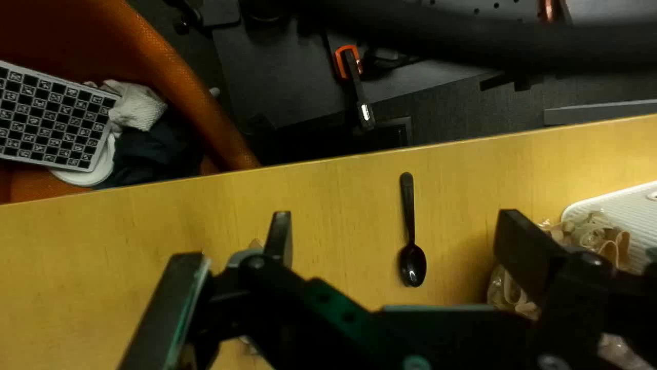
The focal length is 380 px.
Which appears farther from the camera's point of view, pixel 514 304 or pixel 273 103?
pixel 273 103

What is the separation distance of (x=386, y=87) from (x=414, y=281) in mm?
270

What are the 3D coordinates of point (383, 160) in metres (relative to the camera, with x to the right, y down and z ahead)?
(0.075, -0.035, 0.518)

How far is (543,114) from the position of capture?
131.5cm

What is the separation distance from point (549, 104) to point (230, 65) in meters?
1.25

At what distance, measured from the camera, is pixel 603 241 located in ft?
1.36

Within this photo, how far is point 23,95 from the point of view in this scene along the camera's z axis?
2.200 feet

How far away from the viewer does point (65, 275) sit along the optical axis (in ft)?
1.73

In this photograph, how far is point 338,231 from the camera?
52.8 cm

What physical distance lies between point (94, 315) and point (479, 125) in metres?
1.26

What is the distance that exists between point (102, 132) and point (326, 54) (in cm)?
54.8

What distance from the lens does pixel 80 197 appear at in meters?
0.51

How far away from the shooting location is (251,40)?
1.612ft

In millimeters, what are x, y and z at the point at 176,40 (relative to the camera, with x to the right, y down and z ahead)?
(-488, -466, 1208)

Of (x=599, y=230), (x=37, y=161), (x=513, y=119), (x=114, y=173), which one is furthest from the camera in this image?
(x=513, y=119)

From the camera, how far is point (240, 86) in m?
0.50

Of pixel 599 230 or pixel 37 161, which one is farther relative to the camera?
pixel 37 161

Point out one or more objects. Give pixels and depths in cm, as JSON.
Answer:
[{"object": "counter", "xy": [333, 205], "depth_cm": 52.4}]
